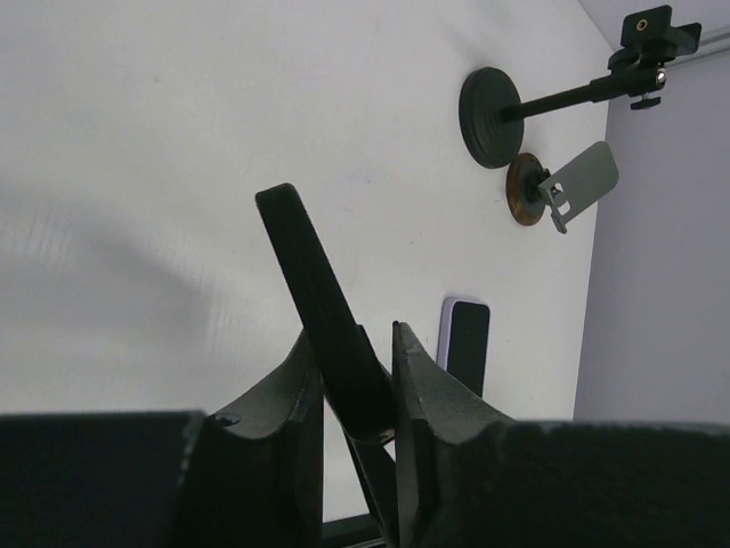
1. Tell me the distance from the viewpoint to the phone. Answer in cm. Return JSON.
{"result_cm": 48.3}
2. How far apart sideways are the gripper tips and the phone, and in what direction in cm? Return JSON. Count right as positive.
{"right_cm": 10.7}
